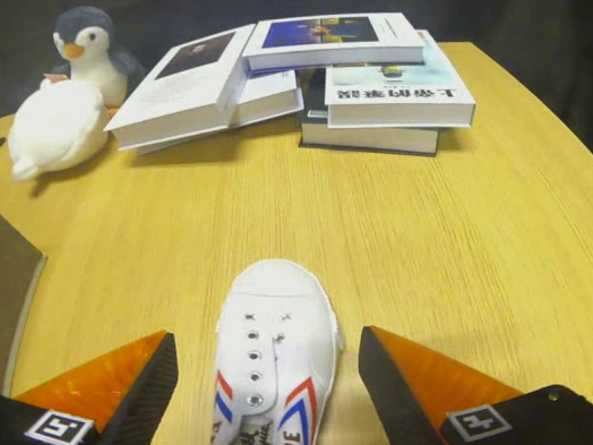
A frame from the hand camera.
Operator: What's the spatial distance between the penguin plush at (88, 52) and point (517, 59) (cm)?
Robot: I get 83.2 cm.
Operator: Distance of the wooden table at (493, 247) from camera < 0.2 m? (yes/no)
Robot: no
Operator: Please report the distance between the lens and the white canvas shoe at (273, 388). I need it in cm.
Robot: I'd estimate 21.4 cm.
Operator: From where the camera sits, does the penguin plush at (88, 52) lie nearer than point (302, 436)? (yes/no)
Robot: no
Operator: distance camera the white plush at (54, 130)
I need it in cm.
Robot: It's 41.7 cm away.
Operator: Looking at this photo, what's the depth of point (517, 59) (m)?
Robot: Depth: 0.625 m.
